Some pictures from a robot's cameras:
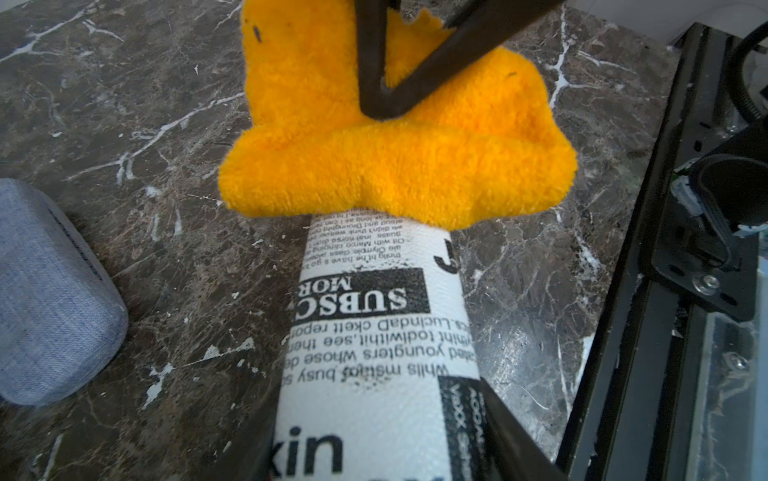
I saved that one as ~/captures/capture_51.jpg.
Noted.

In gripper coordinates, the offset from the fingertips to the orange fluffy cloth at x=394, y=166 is 0.5 cm right, 6.6 cm up and 3.5 cm forward.
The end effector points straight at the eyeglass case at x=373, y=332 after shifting 0.2 cm left and 3.0 cm up.
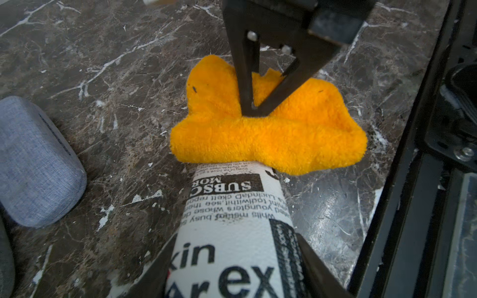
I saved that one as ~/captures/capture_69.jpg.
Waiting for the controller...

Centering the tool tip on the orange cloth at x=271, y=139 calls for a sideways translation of 2.3 cm right.
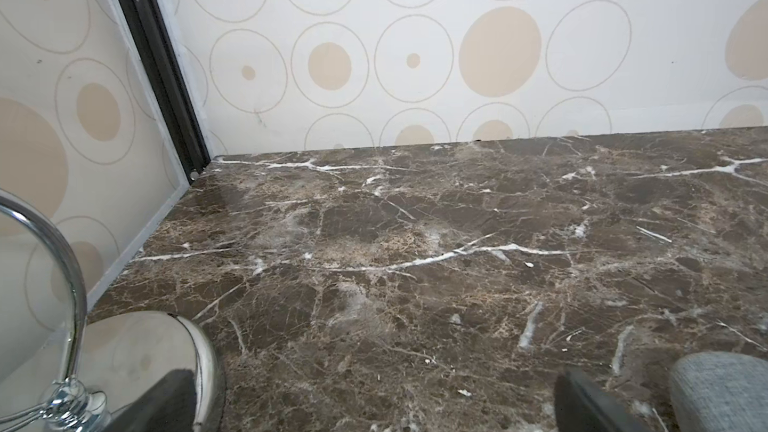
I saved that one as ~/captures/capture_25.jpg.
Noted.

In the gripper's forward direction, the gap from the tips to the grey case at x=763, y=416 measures 3.7 cm.
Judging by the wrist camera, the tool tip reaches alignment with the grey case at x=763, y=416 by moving down.
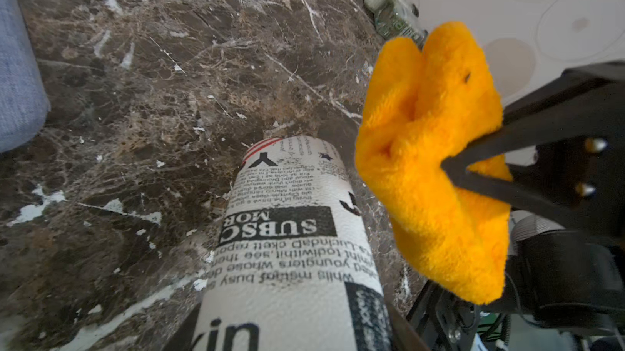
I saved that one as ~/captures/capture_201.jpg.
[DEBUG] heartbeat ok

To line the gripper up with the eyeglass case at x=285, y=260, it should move 0.2 cm left and 2.7 cm up.
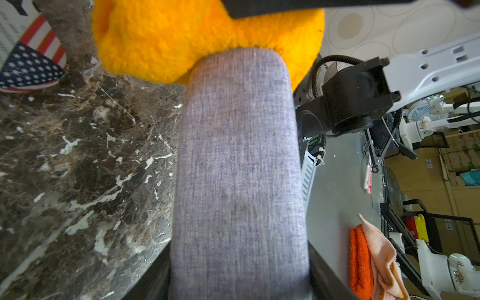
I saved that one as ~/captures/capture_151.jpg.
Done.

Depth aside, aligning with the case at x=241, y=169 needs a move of 0.1 cm right and 4.8 cm up.
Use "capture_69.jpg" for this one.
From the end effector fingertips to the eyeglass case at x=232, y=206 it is 2.6 cm.
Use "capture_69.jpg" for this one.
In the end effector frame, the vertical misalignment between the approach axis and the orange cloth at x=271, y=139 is 4.3 cm up.
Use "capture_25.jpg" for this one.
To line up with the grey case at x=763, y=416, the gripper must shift right.
